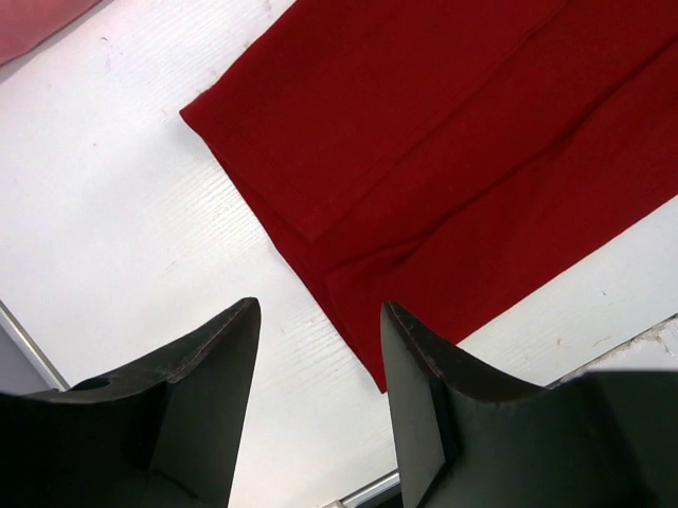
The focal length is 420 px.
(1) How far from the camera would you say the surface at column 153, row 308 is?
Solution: Around 32.4 cm.
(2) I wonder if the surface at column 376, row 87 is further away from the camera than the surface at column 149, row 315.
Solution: No.
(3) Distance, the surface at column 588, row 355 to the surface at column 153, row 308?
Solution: Around 33.6 cm.
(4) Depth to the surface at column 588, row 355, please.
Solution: Around 30.8 cm.
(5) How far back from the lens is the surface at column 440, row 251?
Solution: Around 29.6 cm.
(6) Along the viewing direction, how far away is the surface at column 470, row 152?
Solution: Around 28.6 cm.
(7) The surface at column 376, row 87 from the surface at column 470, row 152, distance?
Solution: Around 7.9 cm.
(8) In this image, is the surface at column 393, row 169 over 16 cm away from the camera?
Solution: Yes.
